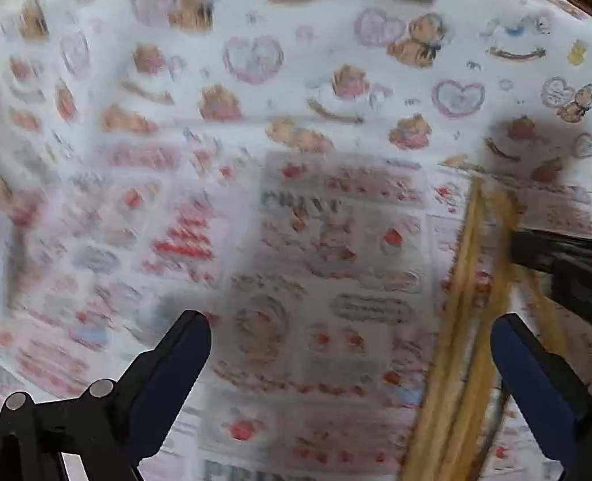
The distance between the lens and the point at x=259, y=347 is 0.174 meters.
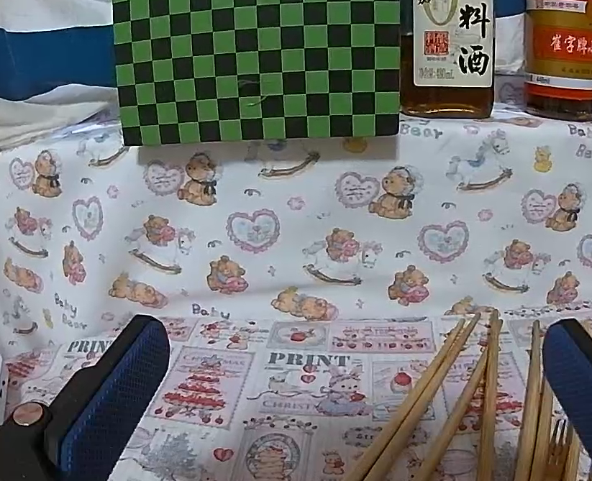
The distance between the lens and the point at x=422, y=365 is 0.274 meters.
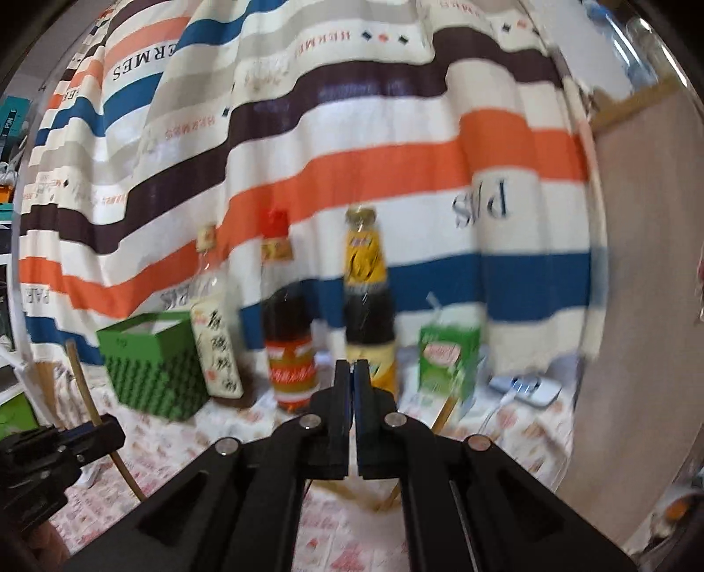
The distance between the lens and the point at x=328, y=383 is 0.393 meters.
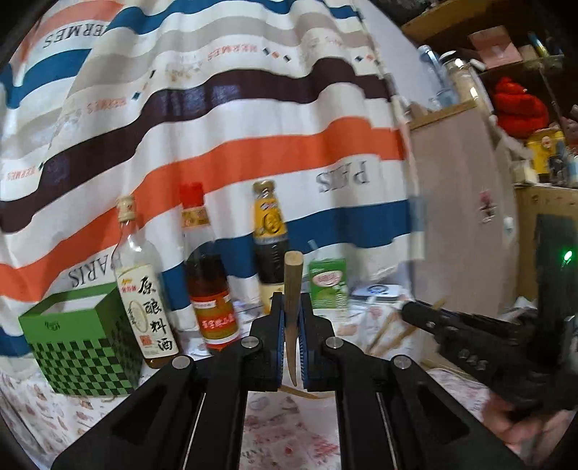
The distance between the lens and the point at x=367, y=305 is 0.388 meters.
